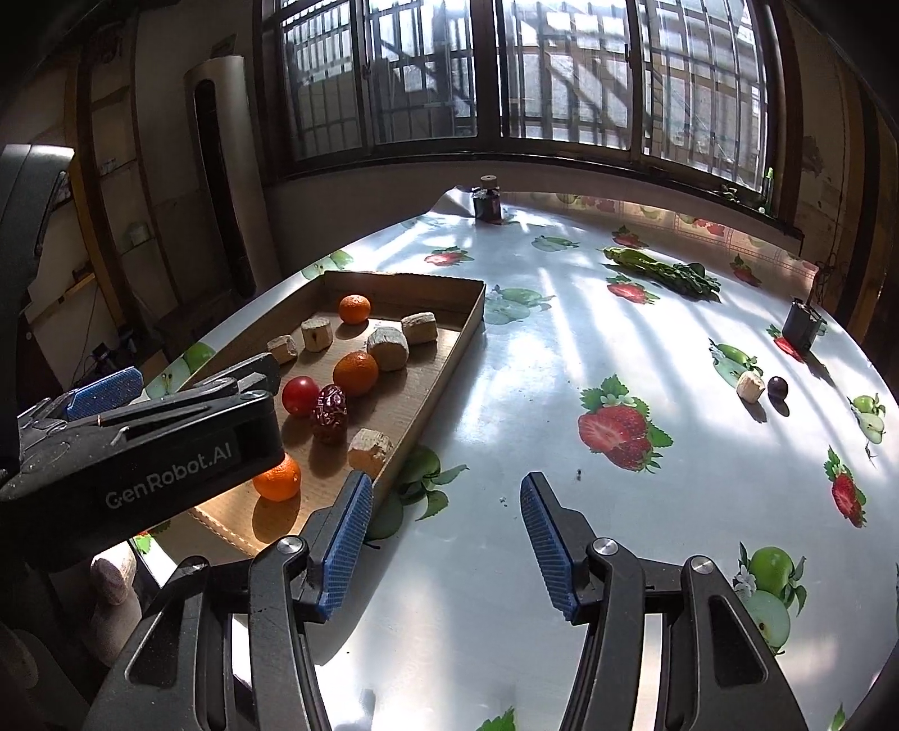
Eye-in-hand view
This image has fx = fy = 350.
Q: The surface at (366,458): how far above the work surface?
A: 22 mm
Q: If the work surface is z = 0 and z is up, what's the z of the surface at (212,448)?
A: 125 mm
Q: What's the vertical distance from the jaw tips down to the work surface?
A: 66 mm
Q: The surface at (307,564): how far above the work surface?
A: 100 mm
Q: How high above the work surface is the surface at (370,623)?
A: 0 mm
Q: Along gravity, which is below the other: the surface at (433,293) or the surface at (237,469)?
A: the surface at (433,293)
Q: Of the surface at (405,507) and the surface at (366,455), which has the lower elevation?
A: the surface at (405,507)
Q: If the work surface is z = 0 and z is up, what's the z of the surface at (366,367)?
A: 29 mm
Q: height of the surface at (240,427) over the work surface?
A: 125 mm
